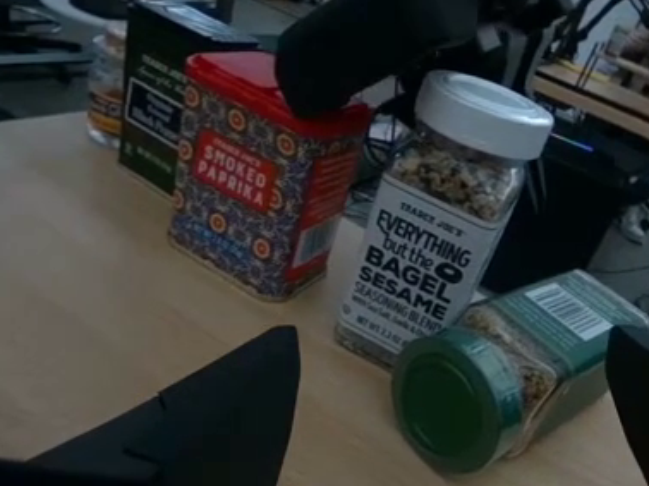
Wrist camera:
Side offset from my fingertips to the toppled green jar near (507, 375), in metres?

right 0.023

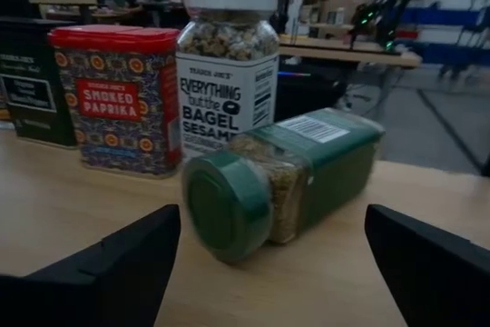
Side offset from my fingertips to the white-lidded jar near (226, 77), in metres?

left 0.019

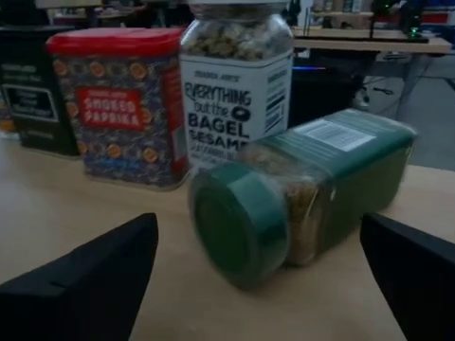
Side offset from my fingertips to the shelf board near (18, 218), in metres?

left 0.120

